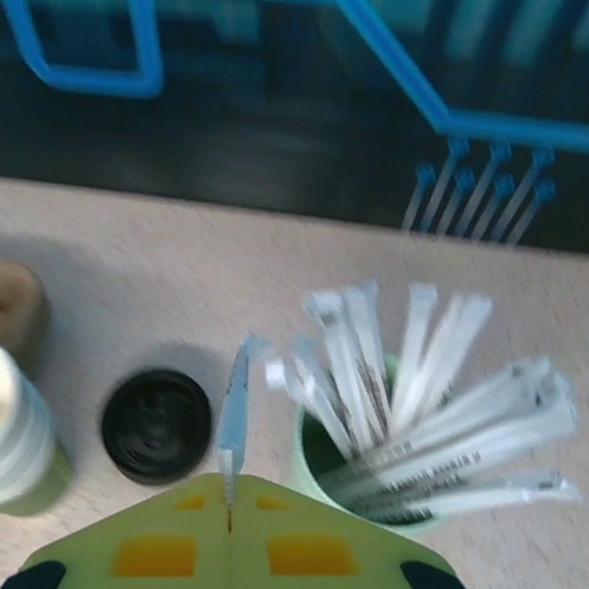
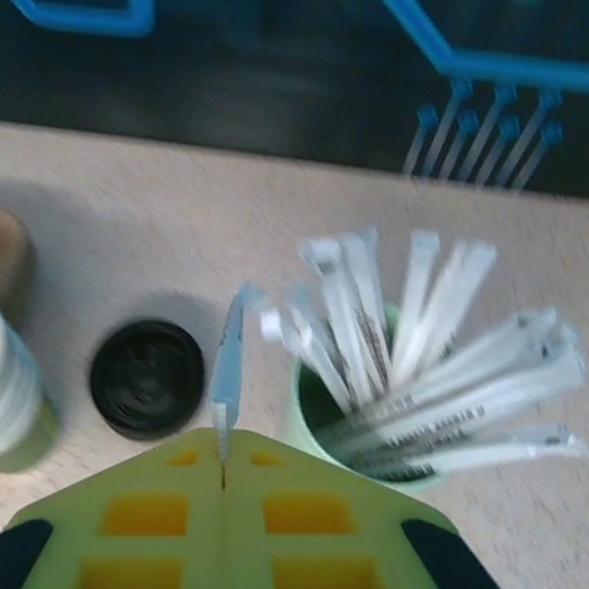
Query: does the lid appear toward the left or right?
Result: Left.
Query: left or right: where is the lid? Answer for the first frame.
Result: Left.
